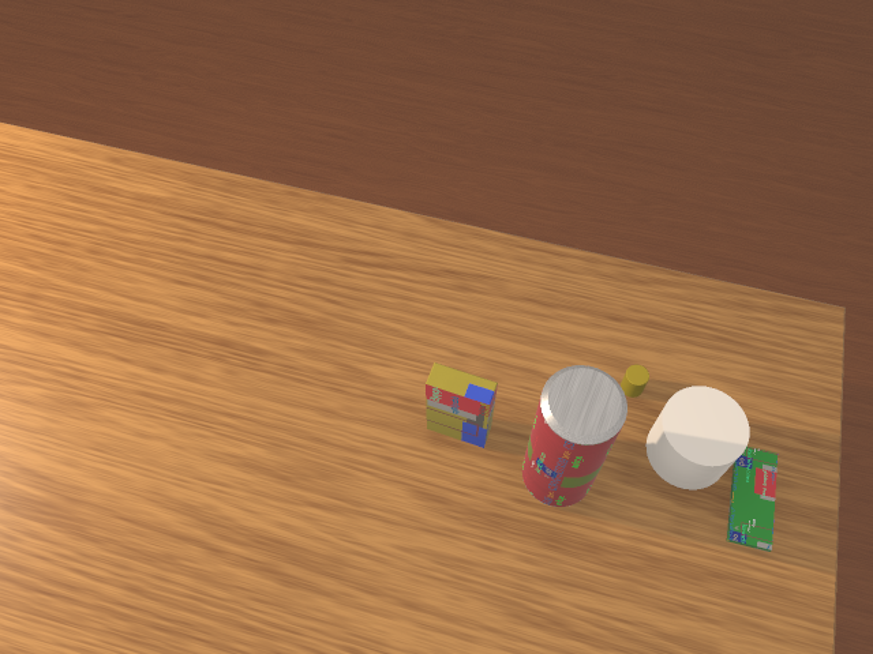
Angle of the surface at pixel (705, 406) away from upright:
90°
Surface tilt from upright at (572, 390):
90°
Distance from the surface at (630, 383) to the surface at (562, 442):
15.3 centimeters
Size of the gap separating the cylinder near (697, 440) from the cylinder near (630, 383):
2.5 centimeters
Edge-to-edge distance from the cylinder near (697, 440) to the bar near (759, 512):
0.5 centimeters
